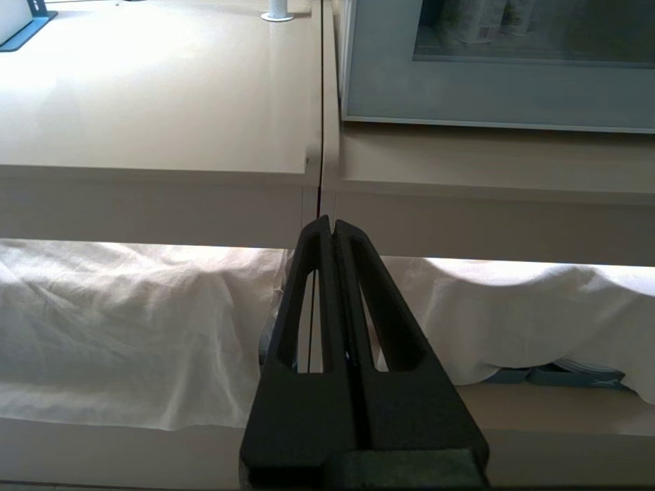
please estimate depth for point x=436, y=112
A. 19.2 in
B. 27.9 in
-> A
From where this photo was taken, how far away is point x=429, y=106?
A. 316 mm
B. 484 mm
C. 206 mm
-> B
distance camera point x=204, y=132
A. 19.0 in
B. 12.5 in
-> A
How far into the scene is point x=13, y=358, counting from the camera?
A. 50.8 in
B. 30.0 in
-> B
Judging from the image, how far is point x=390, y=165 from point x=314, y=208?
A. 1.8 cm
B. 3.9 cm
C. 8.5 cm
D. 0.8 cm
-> C
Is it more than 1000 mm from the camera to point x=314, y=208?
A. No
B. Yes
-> A
